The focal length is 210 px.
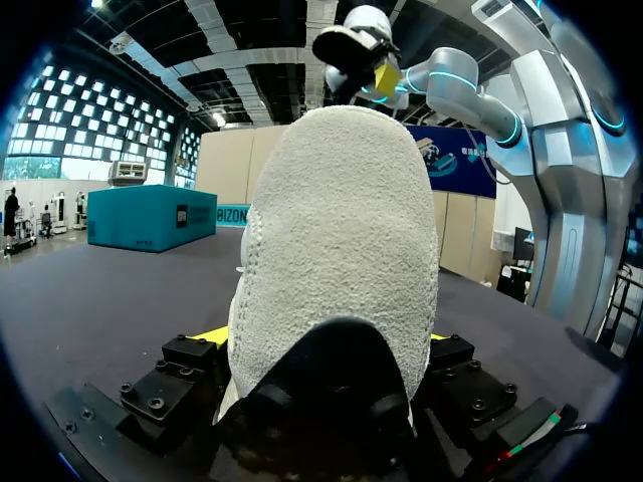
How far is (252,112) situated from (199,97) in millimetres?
1832

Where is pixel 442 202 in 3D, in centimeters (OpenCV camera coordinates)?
(144.5, -51.4, 217.2)

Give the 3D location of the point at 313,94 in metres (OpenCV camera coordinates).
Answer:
(-0.163, -4.091, 4.699)

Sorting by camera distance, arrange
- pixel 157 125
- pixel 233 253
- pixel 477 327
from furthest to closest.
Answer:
pixel 157 125 > pixel 233 253 > pixel 477 327

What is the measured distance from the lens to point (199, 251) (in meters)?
0.402

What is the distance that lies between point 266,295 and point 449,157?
2.075 metres

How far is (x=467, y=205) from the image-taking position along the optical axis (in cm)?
212.2

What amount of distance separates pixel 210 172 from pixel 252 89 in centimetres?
373.4

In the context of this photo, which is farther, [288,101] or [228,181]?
[288,101]

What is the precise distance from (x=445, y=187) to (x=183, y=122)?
7640mm

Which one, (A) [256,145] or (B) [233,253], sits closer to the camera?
(B) [233,253]

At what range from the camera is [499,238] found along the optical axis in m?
2.067

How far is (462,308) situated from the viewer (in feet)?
0.722

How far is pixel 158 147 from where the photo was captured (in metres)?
4.669

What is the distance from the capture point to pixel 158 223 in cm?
34.2

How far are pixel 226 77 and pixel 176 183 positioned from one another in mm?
3623

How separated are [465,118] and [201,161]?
2.830 meters

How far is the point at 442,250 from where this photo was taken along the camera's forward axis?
7.372 feet

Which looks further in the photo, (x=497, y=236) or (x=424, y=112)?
(x=424, y=112)

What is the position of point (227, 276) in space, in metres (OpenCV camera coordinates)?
(-0.132, 0.044, 0.281)

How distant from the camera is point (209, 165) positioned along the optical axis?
2.308m

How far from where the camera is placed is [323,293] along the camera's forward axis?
5.5 cm

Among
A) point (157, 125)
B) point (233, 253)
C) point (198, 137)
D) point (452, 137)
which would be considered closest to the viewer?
point (233, 253)
